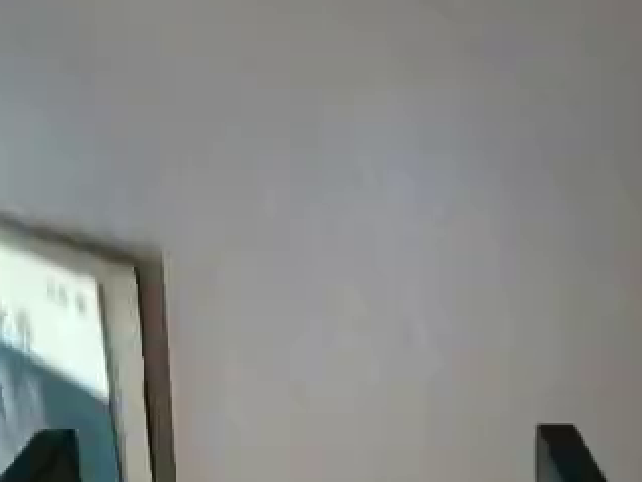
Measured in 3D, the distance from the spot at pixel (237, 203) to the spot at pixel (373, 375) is 7.5cm.
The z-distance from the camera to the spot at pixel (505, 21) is 19.4cm.
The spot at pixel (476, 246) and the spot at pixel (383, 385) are 6.1cm apart.
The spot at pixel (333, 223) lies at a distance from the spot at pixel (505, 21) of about 8.6cm.
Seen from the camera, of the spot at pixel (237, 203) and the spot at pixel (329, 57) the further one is the spot at pixel (237, 203).
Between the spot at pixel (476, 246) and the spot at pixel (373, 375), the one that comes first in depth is the spot at pixel (476, 246).
